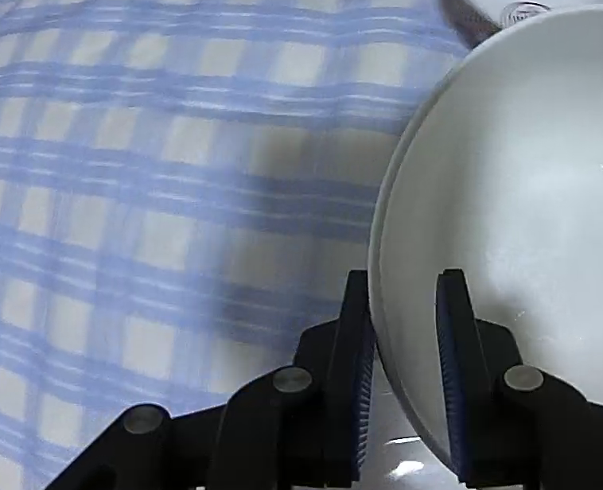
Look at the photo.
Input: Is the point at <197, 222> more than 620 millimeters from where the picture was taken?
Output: nope
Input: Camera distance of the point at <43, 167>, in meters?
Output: That's 0.280 meters.
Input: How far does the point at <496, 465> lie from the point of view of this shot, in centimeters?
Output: Maybe 6.7 centimeters.
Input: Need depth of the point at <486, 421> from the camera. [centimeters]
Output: 7.3 centimeters or so.
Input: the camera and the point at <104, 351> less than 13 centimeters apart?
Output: nope
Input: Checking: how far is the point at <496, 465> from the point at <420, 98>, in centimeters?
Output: approx 21.8 centimeters
